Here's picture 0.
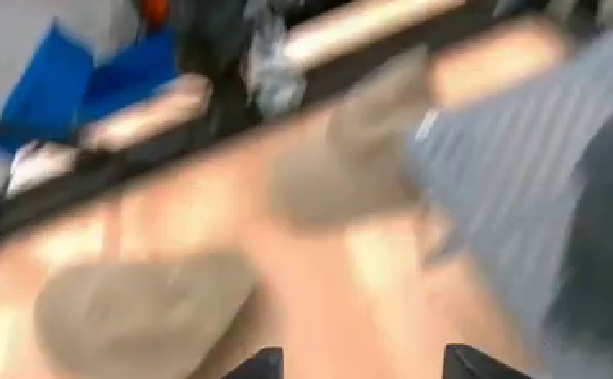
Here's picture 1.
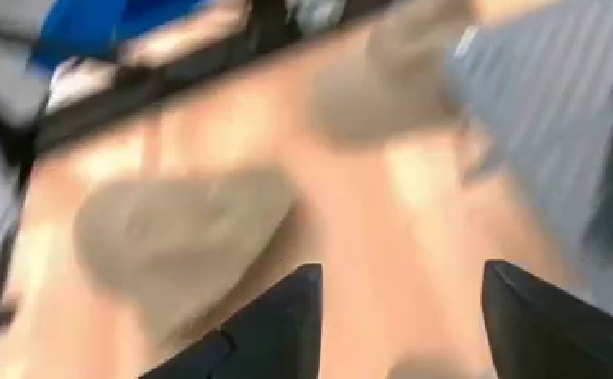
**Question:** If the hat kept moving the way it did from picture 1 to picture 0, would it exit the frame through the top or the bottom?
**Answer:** The bottom

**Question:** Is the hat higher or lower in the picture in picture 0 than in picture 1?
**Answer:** Lower

